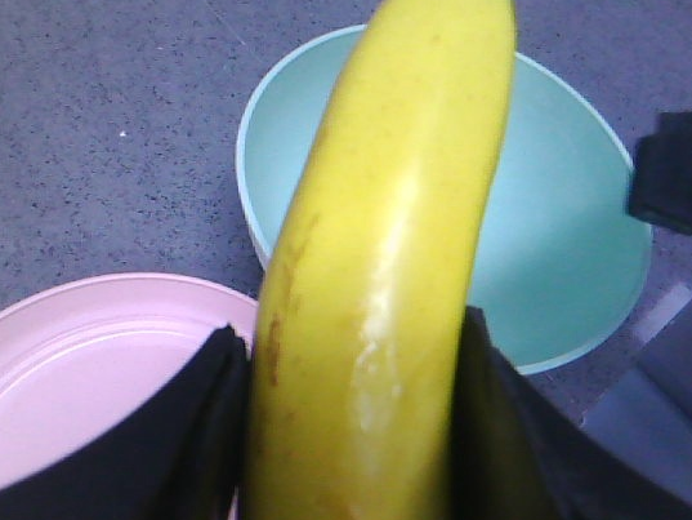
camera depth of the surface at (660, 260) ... 412 millimeters
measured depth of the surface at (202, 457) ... 89 millimeters
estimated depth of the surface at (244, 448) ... 112 millimeters
